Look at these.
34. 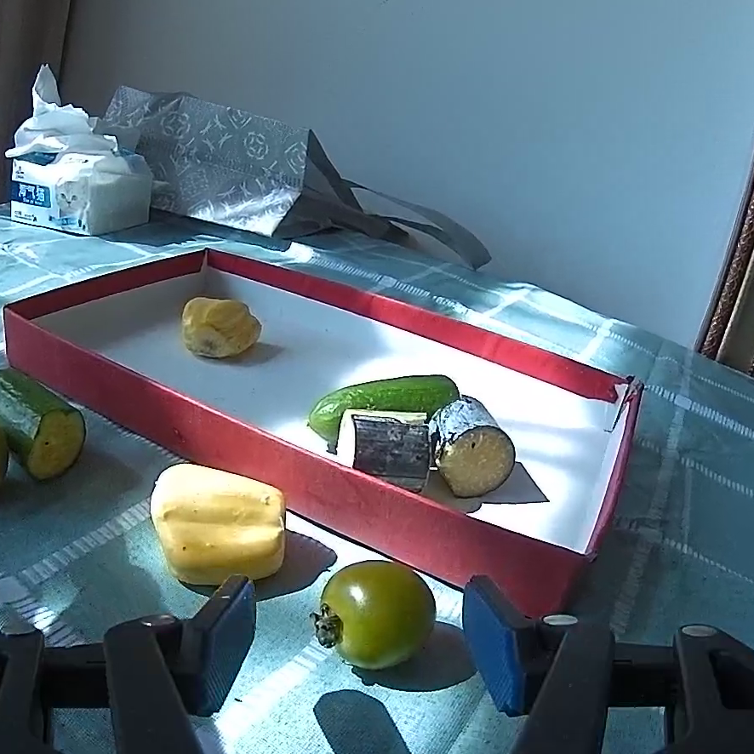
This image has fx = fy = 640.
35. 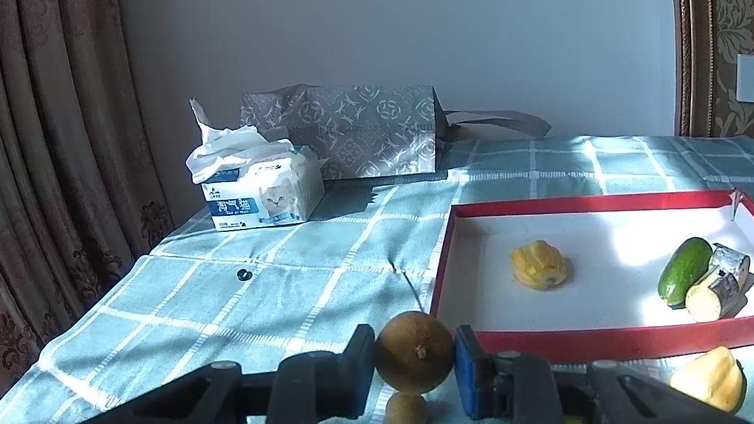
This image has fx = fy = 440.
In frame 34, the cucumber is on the left.
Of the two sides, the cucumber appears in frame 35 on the right.
